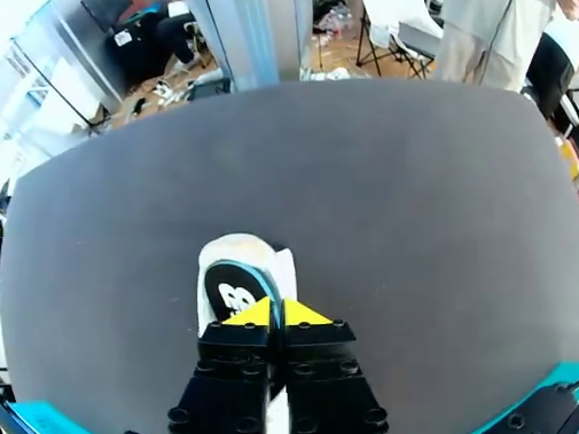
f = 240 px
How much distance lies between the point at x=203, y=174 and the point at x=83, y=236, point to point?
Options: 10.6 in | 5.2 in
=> 10.6 in
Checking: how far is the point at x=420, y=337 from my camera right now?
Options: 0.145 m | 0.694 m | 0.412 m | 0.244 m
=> 0.244 m
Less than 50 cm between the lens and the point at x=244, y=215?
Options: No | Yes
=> Yes
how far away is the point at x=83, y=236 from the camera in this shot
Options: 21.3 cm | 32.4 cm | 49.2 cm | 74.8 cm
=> 32.4 cm
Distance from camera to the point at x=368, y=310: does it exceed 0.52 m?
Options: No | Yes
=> No
